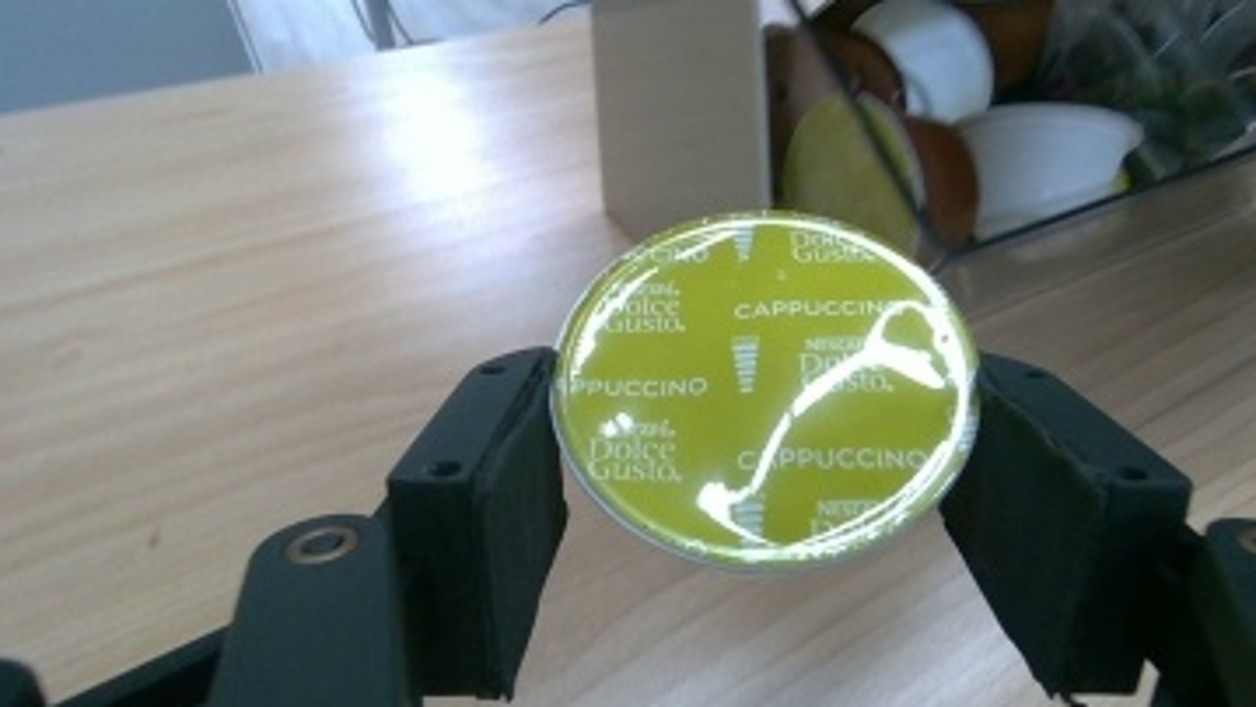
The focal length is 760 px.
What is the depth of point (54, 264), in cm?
27.6
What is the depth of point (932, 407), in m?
0.087
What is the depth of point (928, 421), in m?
0.086
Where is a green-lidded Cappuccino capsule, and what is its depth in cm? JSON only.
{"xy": [764, 411], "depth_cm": 8.7}
